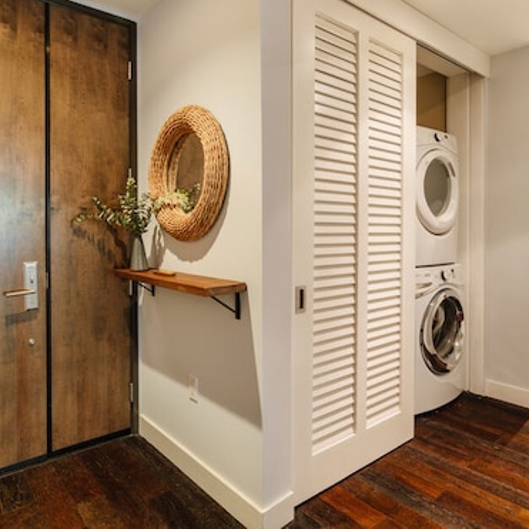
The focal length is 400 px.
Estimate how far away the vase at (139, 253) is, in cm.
214.3
